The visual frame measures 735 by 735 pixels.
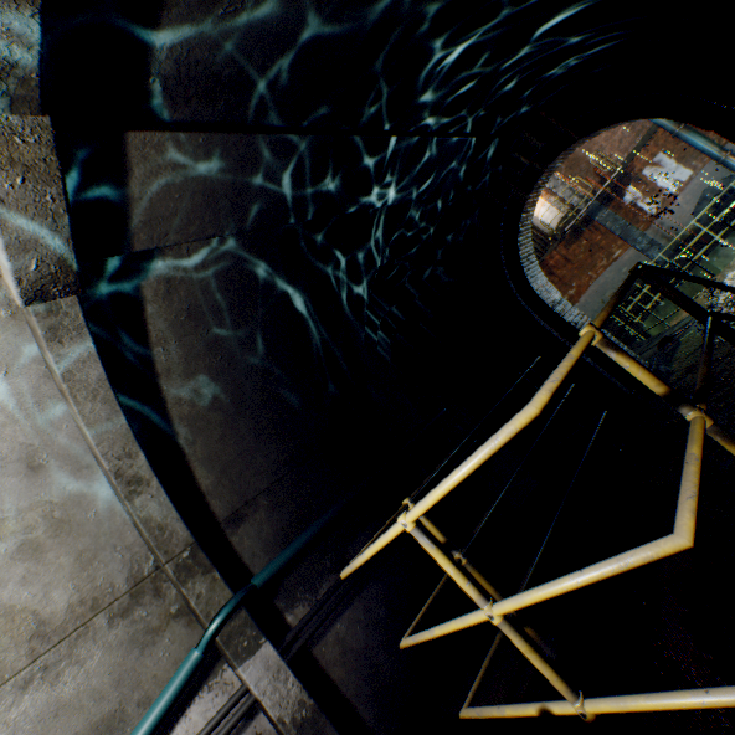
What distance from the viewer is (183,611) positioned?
3.08m

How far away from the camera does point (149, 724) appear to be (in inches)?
99.8

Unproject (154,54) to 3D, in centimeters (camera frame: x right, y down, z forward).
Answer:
(-111, -163, 211)

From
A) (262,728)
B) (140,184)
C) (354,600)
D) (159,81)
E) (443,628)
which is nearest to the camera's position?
(443,628)

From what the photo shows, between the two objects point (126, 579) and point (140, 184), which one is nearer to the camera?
point (140, 184)

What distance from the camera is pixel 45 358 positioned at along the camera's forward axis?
2718 mm

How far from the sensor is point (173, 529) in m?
3.13

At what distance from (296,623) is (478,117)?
19.7 feet

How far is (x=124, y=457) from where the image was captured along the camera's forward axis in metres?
3.03

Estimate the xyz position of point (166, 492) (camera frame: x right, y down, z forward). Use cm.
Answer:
(-161, 100, 318)

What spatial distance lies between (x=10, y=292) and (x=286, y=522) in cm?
274

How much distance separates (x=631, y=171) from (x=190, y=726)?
2262 cm

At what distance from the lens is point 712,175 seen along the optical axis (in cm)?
1605

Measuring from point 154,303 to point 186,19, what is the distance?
190 cm

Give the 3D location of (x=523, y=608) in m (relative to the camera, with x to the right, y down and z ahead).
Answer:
(1.24, 1.92, 3.12)

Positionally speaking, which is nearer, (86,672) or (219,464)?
(86,672)

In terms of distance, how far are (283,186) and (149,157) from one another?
3.83 ft

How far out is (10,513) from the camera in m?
2.71

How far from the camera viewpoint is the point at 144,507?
3.06 meters

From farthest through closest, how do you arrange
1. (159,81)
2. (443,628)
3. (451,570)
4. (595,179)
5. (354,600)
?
(595,179) > (354,600) > (159,81) > (443,628) > (451,570)

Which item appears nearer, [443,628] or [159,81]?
[443,628]

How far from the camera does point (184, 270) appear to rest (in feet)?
10.9

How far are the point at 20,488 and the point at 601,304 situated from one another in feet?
68.0
